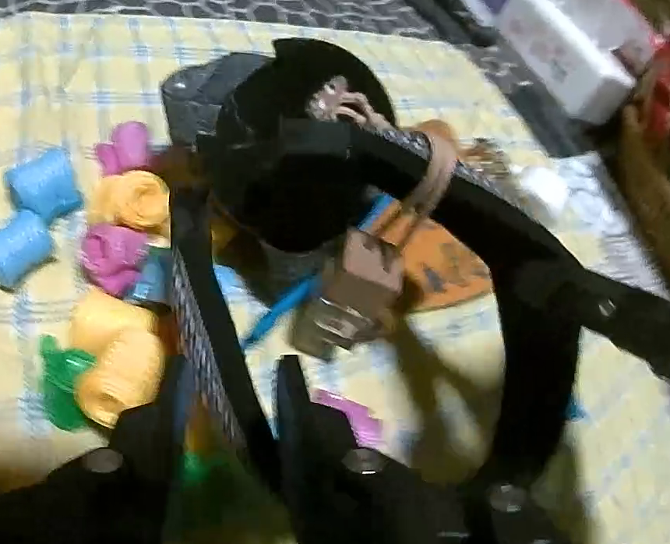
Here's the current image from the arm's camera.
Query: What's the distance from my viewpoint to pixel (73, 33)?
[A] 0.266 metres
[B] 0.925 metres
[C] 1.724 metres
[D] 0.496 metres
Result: A
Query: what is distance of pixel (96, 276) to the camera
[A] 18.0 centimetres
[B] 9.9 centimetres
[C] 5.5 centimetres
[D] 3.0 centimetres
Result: A
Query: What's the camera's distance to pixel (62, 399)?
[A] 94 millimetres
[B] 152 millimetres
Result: B
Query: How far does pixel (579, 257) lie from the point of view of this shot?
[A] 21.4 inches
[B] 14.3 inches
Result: B
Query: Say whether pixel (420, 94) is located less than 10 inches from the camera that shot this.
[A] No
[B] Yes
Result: A
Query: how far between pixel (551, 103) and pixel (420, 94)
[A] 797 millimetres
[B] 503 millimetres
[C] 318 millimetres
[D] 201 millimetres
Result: D
